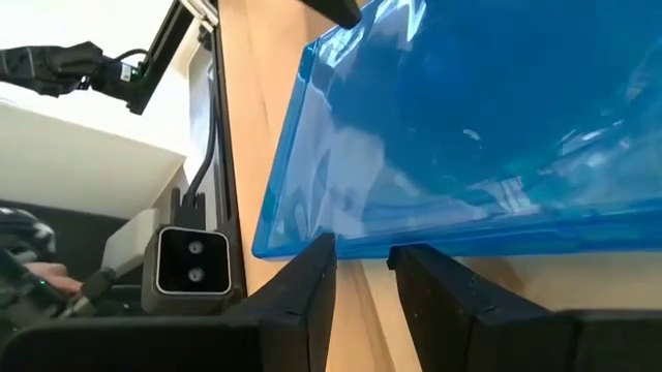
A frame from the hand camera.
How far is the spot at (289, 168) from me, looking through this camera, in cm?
19.8 cm

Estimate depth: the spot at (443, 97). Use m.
0.141 m

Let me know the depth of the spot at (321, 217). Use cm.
16.7 cm

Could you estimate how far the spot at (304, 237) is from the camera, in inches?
6.7 in

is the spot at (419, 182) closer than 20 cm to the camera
yes

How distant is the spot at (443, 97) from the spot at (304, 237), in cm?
9.2 cm

